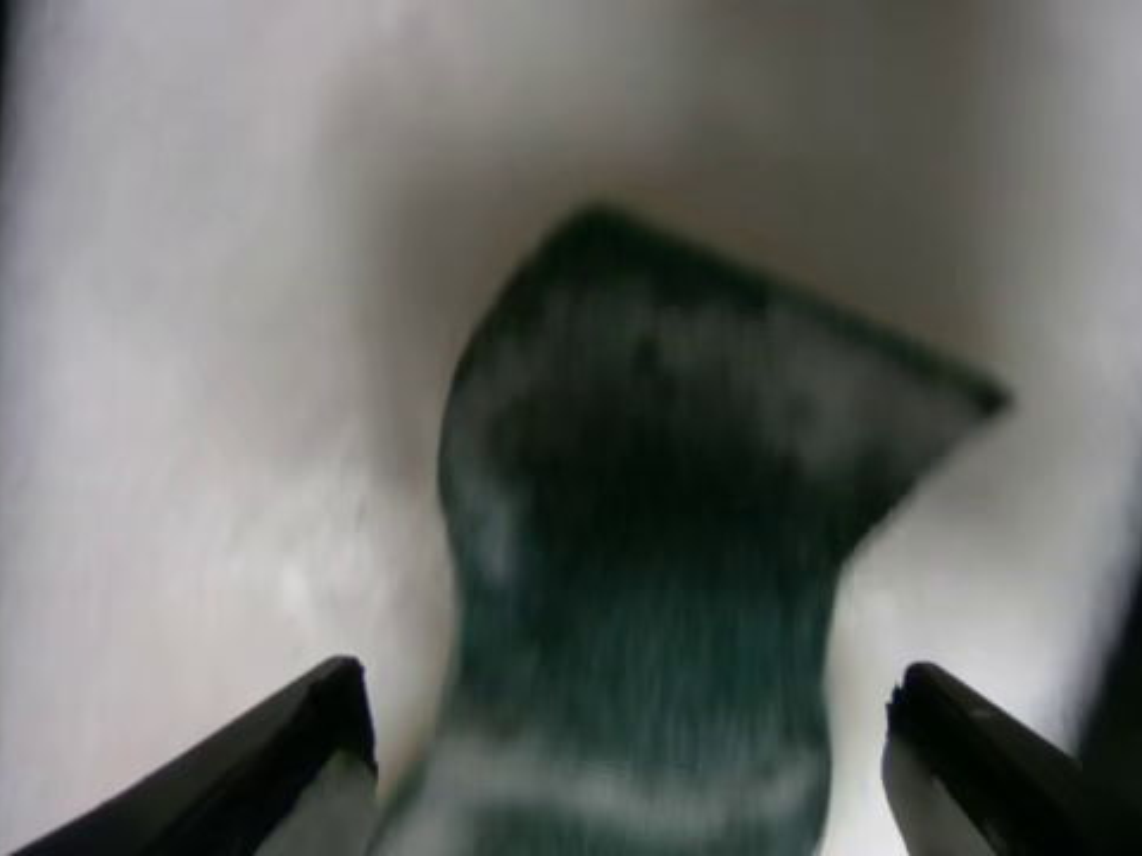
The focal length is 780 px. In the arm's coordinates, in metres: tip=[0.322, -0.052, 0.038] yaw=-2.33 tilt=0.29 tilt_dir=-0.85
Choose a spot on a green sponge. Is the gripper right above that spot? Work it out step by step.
Green sponge: pixel (650, 548)
Going straight down, the gripper lands at: (622, 639)
Gap right in the picture ≈ 0.004 m
Gap up in the picture ≈ 0.013 m
Picture right, in the arm's axes = (cos(yaw), sin(yaw)) = (cos(-2.33), sin(-2.33)) = (-0.688, -0.725)
Picture up, in the arm's axes = (-sin(yaw), cos(yaw)) = (0.725, -0.688)
Move = gap right × picture right + gap up × picture up = 0.004 × (-0.688, -0.725) + 0.013 × (0.725, -0.688) = (0.007, -0.012) m
Goal = tip + move = (0.322, -0.052) + (0.007, -0.012) = (0.329, -0.064) m
Distance to move = √(0.007² + (-0.012)²) = 0.014 m
Lined up (within 0.02 m)? 0.014 < 0.02, so yes
